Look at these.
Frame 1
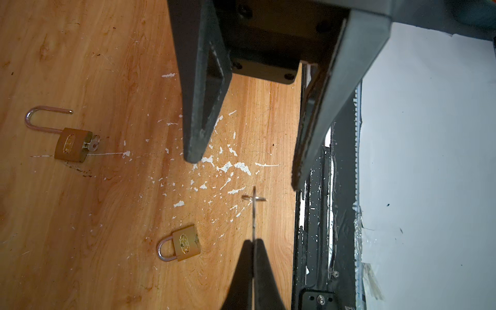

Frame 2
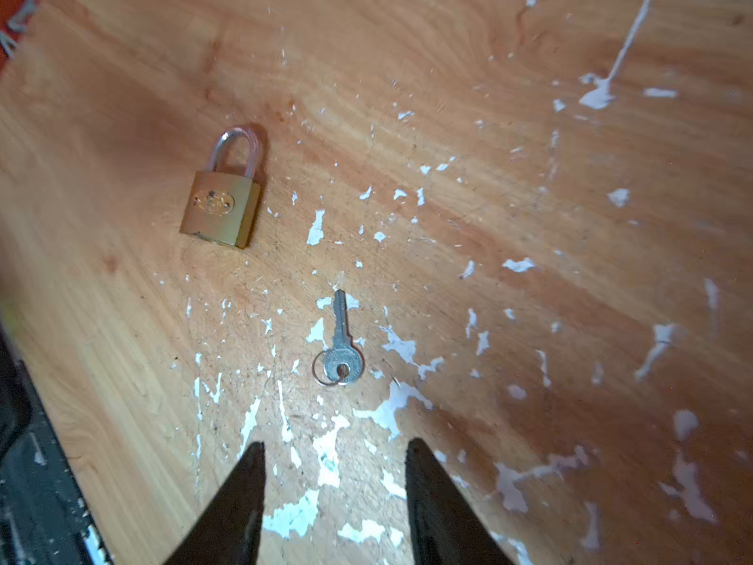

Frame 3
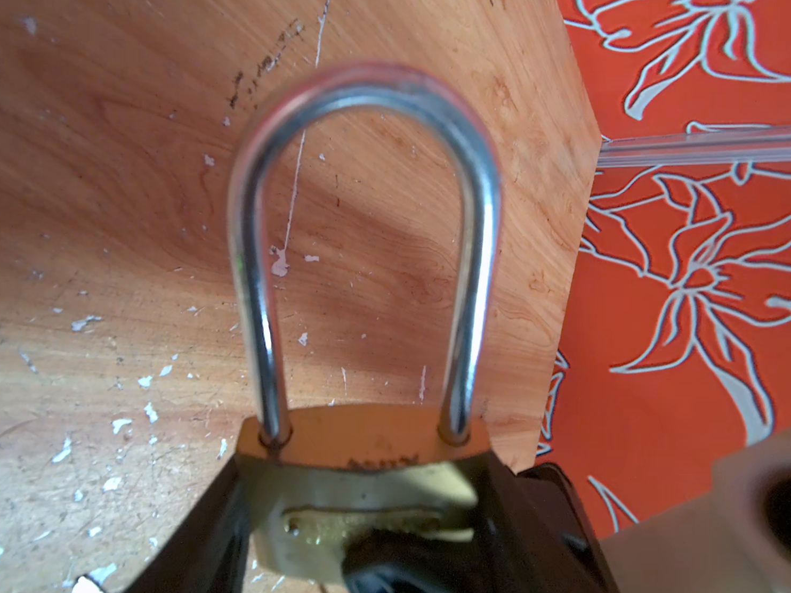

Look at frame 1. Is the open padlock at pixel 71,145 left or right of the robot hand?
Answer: left
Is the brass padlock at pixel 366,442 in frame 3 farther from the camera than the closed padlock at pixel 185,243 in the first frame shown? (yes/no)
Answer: no
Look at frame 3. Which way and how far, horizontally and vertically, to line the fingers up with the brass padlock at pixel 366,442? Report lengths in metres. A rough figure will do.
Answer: right by 0.00 m / up by 0.02 m
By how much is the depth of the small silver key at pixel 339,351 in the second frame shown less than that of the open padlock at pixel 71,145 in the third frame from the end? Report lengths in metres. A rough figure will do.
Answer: 0.16 m
